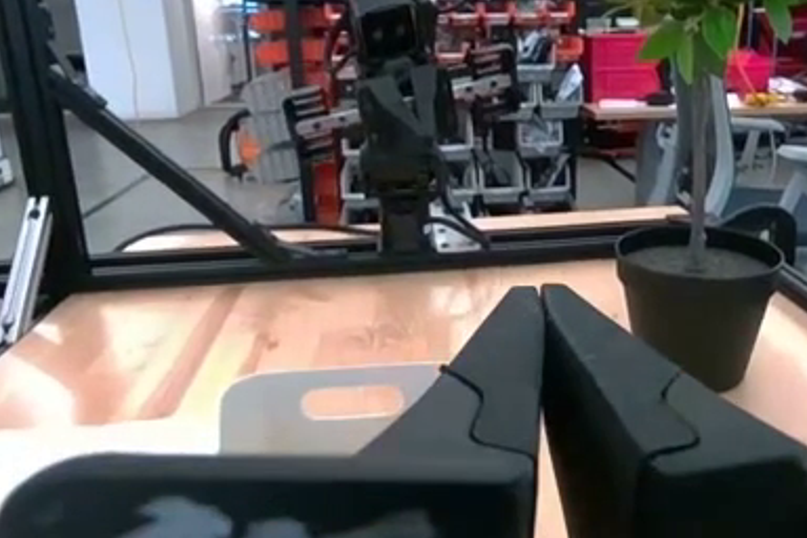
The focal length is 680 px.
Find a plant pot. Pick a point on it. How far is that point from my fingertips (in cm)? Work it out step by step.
Where the fingertips would meet: at (535, 313), depth ≈ 10.9 cm
Plant pot: at (698, 309), depth ≈ 46.4 cm
Forward = object depth − fingertip depth = 46.4 − 10.9 = 35.5 cm
Right of the fingertips ≈ 14.6 cm
Down from the fingertips ≈ 5.8 cm
Straight-line distance = √(forward² + right² + down²) = √(35.5² + 14.6² + 5.8²) = 38.8 cm
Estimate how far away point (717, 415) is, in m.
0.064
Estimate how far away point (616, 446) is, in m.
0.065
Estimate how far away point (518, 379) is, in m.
0.071
